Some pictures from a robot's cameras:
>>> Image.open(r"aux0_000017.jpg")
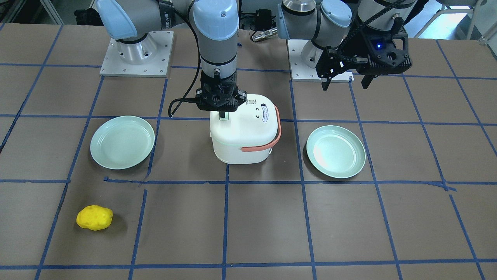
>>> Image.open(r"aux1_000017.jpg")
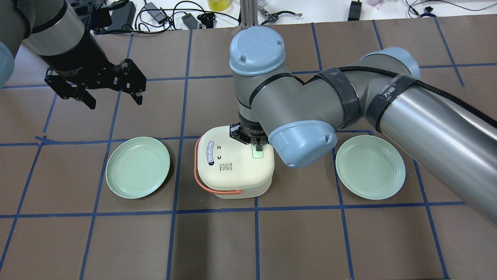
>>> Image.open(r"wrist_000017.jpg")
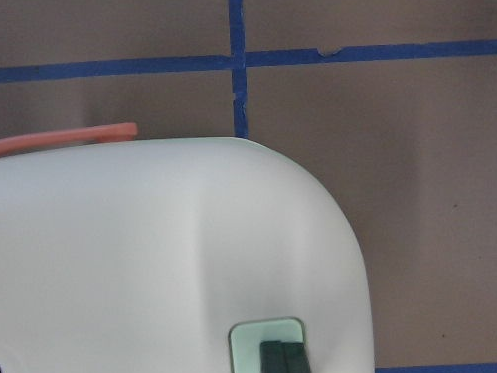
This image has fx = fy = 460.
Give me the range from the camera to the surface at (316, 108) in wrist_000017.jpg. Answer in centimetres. roughly 32 cm
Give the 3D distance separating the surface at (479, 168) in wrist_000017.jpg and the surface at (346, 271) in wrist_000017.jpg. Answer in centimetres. roughly 20 cm
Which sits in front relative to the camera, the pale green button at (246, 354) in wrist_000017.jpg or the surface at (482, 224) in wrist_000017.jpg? the pale green button at (246, 354) in wrist_000017.jpg
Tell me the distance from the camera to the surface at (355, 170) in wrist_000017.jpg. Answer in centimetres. roughly 32 cm
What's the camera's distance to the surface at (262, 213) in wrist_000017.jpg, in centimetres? roughly 17 cm
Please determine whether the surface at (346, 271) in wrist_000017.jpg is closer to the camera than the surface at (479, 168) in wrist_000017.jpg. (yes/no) yes
